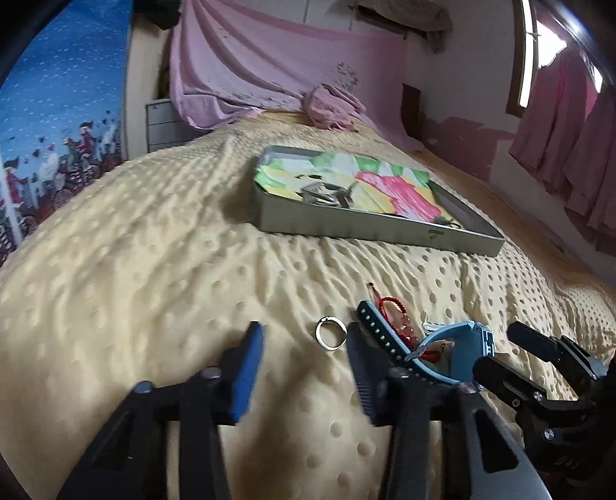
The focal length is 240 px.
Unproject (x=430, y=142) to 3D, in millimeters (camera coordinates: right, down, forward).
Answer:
(975, -978, 1459)

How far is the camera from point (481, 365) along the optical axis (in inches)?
3.94

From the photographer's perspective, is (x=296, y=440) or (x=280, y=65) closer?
(x=296, y=440)

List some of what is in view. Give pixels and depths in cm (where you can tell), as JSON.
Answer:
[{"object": "silver ring", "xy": [329, 338]}, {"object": "yellow dotted blanket", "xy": [134, 250], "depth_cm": 13.5}]

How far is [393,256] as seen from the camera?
0.209 m

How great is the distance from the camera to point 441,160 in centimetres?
118.4

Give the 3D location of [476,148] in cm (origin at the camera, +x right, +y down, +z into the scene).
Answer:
(106.0, -74.0, 103.2)

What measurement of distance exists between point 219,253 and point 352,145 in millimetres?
756

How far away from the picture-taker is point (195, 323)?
119mm

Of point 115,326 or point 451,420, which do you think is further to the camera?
point 115,326

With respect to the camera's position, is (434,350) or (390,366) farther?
(434,350)

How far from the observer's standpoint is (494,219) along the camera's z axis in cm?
62.3

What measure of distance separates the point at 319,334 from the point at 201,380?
0.082m

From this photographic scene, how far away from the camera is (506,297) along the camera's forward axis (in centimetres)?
20.2

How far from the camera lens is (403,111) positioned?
1.441 m

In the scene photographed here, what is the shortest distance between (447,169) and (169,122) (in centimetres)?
157.6

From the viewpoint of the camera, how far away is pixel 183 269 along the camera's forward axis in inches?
5.77

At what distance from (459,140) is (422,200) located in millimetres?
1347
